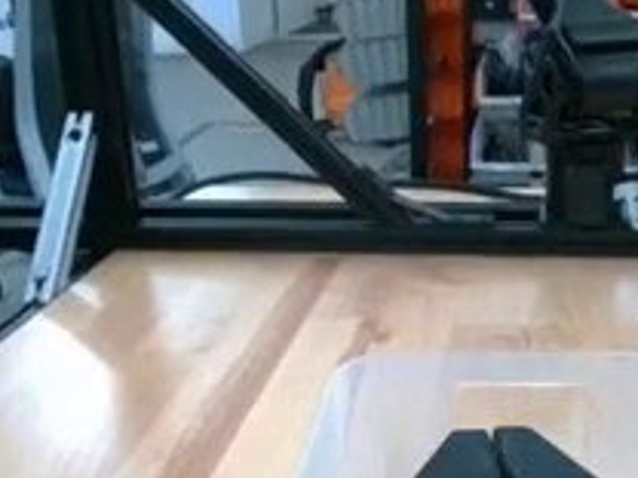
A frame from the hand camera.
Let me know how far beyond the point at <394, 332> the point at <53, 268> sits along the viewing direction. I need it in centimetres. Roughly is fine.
The point at <53, 268> is more remote from the camera than the point at <394, 332> by 10 cm.
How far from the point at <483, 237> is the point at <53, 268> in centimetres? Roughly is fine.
The point at <53, 268> and the point at <483, 237> are 29 cm apart.
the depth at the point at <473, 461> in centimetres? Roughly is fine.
Relative to the camera, the point at <473, 461> sits at a depth of 9 cm.
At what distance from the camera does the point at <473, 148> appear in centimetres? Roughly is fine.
The z-distance from the camera to the point at <473, 148> is 233 cm.
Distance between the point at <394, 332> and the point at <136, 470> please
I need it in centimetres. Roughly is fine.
The distance separating the point at <394, 332> and the point at <136, 470> is roughly 18 cm.
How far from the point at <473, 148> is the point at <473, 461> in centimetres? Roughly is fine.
Measured in 3D, the distance from the point at <473, 461> to the point at <473, 148> is 228 cm.
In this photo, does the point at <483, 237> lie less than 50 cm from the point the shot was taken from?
no
